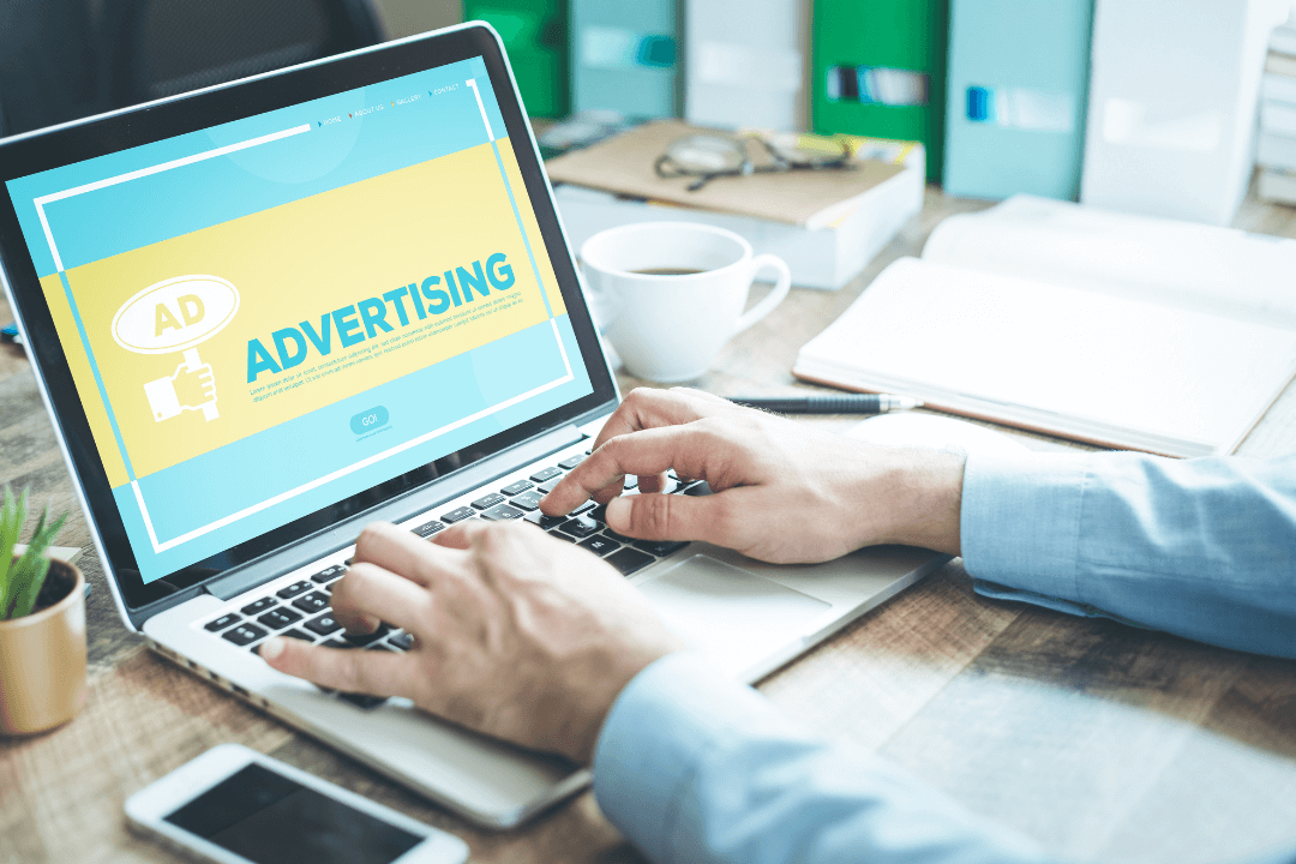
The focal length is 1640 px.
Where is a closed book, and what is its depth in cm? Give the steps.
Pixel: (772, 234)
Endpoints: (564, 222), (919, 209)
Span in pixels = sqrt((919 - 564)^2 + (222 - 209)^2) = 355 px
Physical span ≈ 23.5 cm
Distance = focal length * physical span / span in pixels = 1640 * 23.5 / 355 = 108.6 cm
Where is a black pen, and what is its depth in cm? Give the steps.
Pixel: (832, 403)
Endpoints: (729, 397), (921, 403)
Span in pixels = sqrt((921 - 729)^2 + (403 - 397)^2) = 192 px
Physical span ≈ 10.7 cm
Distance = focal length * physical span / span in pixels = 1640 * 10.7 / 192 = 91.4 cm
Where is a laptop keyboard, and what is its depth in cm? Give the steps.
Pixel: (495, 504)
Endpoints: (214, 636), (703, 485)
Span in pixels = sqrt((703 - 214)^2 + (636 - 485)^2) = 512 px
Physical span ≈ 23.3 cm
Distance = focal length * physical span / span in pixels = 1640 * 23.3 / 512 = 74.6 cm
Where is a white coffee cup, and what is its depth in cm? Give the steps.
Pixel: (675, 294)
Endpoints: (592, 297), (786, 292)
Span in pixels = sqrt((786 - 592)^2 + (297 - 292)^2) = 194 px
Physical span ≈ 11.2 cm
Distance = focal length * physical span / span in pixels = 1640 * 11.2 / 194 = 94.7 cm
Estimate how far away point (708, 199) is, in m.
1.071
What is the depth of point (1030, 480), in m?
0.768
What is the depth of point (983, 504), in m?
0.766
